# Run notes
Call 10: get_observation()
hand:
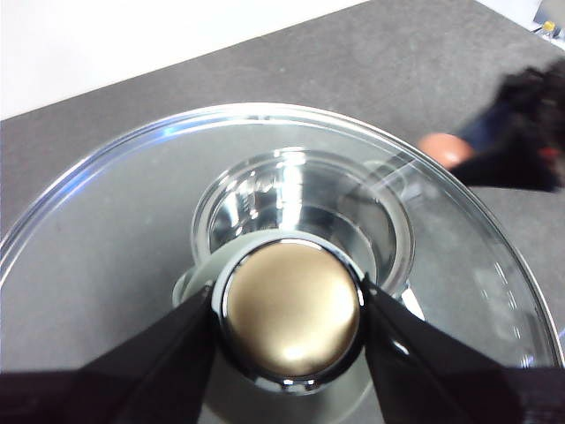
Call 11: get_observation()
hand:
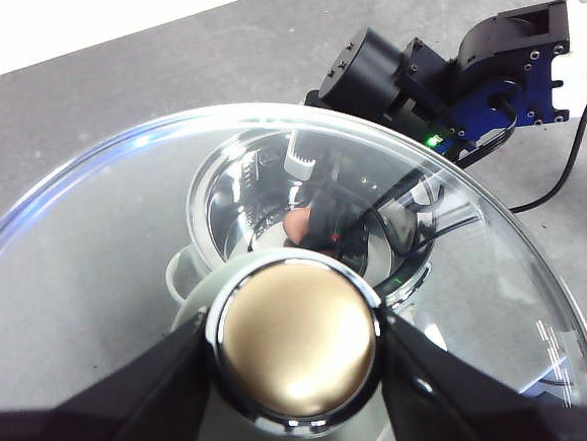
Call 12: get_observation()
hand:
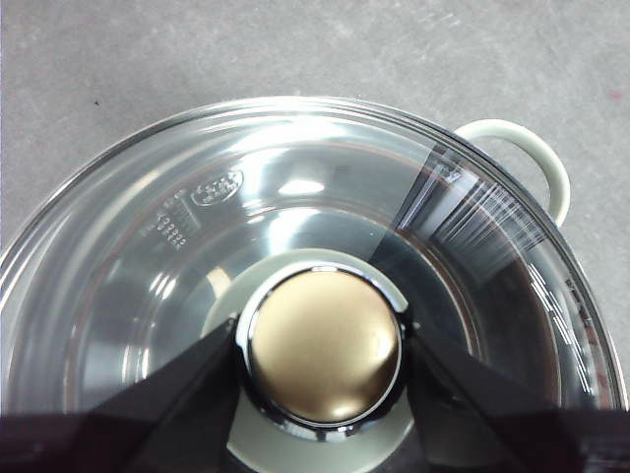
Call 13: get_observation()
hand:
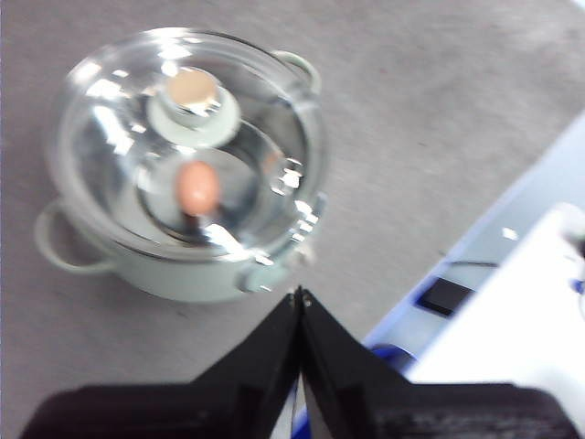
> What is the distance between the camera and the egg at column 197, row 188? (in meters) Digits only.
0.425
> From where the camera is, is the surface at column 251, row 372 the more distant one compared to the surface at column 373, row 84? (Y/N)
N
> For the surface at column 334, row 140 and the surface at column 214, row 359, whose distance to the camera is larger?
surface at column 334, row 140
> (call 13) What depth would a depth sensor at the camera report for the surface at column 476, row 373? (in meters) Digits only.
0.462
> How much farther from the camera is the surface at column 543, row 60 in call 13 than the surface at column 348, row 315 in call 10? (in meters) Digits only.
0.612
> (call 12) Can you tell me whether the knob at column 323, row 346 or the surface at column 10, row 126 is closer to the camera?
knob at column 323, row 346
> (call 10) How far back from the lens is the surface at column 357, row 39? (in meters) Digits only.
0.895
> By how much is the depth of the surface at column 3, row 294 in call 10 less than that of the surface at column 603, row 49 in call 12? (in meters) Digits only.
0.249
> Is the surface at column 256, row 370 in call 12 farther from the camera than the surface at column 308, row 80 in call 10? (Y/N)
N
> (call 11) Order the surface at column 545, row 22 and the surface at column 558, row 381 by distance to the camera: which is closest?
surface at column 558, row 381
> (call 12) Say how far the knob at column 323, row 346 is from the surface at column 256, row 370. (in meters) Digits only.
0.016
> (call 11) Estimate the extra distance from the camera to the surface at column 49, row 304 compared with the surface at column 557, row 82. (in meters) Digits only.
0.206
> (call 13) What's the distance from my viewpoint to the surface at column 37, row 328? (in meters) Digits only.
0.414
